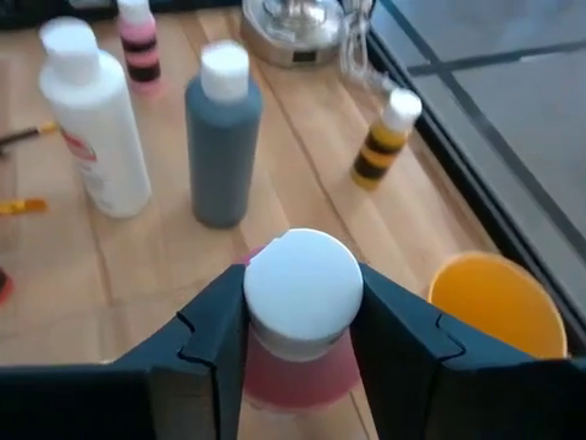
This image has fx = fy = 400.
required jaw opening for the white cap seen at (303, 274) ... 2.6 centimetres.
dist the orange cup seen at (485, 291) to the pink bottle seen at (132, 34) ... 36.1 centimetres.
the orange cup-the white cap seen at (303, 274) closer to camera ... The white cap.
